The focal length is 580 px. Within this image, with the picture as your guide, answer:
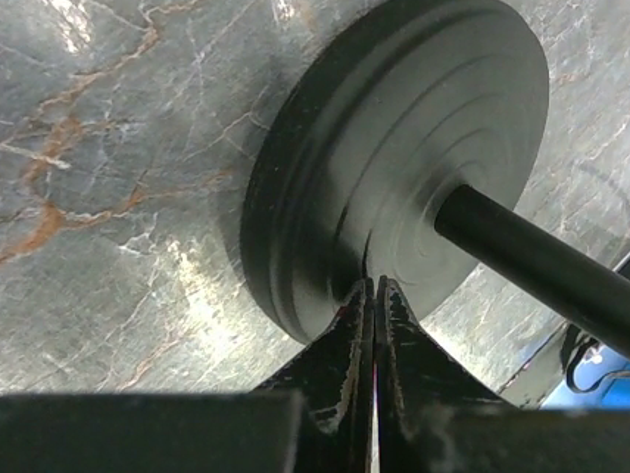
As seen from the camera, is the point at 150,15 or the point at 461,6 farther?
the point at 461,6

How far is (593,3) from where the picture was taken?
19.7 centimetres

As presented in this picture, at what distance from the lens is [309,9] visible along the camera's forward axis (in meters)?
0.119

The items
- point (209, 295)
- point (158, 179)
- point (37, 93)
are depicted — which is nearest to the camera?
point (37, 93)

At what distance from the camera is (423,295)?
185 millimetres

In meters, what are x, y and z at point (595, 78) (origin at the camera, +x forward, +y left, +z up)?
(0.233, -0.120, 0.067)

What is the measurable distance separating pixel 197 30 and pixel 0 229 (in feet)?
0.158

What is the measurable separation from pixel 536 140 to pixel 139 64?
0.438ft

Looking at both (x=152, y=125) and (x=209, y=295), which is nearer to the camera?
(x=152, y=125)

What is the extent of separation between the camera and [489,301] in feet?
0.935

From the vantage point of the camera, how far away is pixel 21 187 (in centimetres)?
10.2

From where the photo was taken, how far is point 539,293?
140mm

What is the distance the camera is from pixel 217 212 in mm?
134

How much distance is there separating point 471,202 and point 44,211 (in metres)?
0.103

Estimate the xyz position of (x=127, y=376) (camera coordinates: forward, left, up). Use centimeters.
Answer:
(14.3, 4.4, -3.3)

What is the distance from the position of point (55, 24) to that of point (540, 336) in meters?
0.375

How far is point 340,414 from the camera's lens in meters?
0.066

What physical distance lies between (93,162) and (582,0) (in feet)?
0.563

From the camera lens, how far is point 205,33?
0.353 feet

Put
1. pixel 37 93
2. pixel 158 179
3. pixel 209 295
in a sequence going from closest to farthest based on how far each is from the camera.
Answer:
pixel 37 93 < pixel 158 179 < pixel 209 295

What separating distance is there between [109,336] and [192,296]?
20 mm

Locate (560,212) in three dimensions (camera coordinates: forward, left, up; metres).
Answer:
(0.289, -0.128, 0.012)
